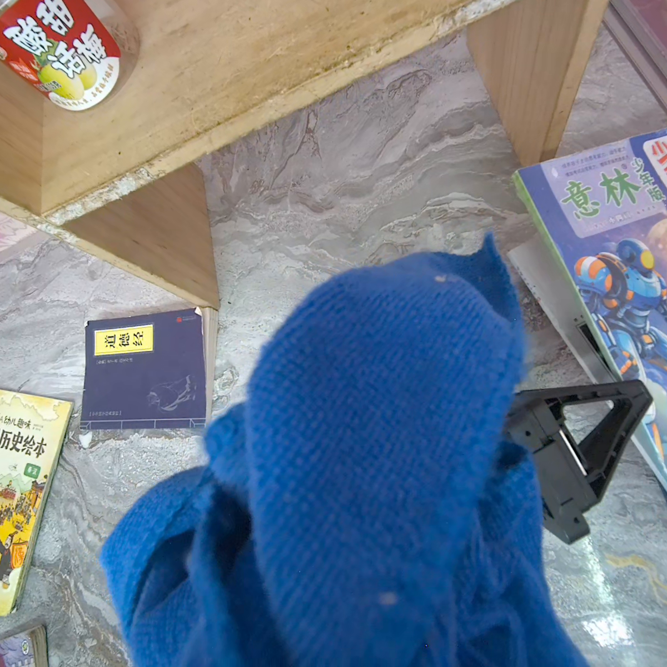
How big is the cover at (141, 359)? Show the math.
Actual size ≈ 13.2 cm
Endpoints: (140, 316), (144, 428)
Size in pixels = √((144 - 140)² + (428 - 316)²) = 112 px
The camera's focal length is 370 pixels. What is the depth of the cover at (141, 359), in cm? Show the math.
Distance from the camera = focal length · actual size / size in pixels = 370 · 13.2 / 112 = 43.6 cm
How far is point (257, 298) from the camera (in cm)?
46.2
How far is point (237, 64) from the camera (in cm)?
25.2
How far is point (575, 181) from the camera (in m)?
0.313
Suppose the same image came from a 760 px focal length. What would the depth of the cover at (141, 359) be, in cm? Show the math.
Distance from the camera = focal length · actual size / size in pixels = 760 · 13.2 / 112 = 89.6 cm
